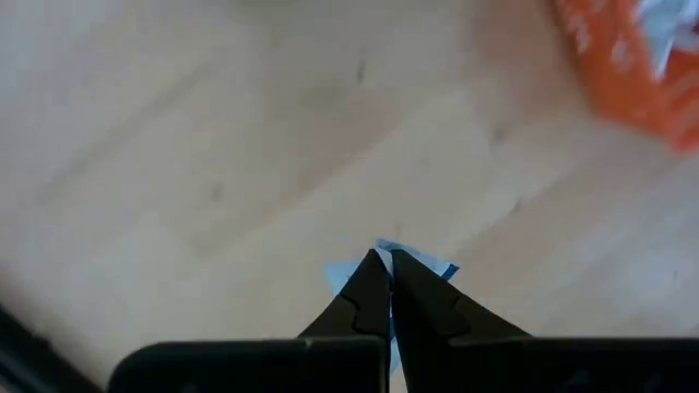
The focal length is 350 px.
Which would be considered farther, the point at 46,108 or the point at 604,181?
the point at 604,181

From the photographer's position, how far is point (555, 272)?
0.259 m

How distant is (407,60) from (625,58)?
4.41 inches

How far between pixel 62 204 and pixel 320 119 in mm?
158

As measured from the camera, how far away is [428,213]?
23.4cm

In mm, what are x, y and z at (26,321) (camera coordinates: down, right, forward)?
(75, -201, 216)

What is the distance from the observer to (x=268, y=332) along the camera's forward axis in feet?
0.789

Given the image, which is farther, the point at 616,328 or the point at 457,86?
the point at 616,328

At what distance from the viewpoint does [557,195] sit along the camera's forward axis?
244 millimetres

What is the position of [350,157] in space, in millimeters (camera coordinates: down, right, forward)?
(-26, -1, 219)

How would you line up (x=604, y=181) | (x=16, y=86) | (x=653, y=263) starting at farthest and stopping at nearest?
(x=653, y=263) > (x=604, y=181) > (x=16, y=86)

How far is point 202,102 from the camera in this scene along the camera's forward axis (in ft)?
0.655

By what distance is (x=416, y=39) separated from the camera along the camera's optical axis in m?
0.207

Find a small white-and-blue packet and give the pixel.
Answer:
[439, 269]

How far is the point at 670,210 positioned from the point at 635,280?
2.28 inches

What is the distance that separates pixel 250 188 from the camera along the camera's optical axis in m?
0.215

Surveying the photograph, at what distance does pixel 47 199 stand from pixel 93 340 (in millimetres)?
94

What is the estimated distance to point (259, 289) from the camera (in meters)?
0.232
